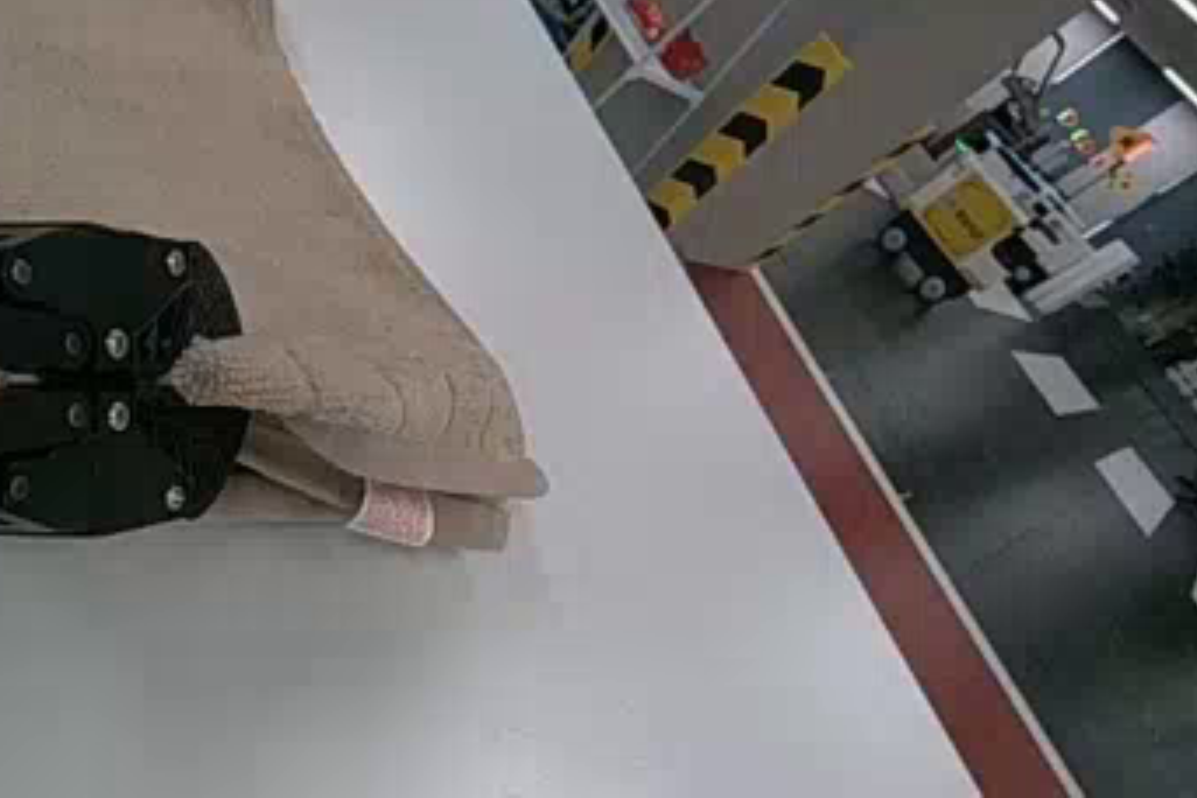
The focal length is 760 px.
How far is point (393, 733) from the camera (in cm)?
23.0
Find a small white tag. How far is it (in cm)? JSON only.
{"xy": [397, 519], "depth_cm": 24.9}
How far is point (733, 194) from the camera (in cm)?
239.8
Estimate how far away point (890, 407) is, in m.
3.382
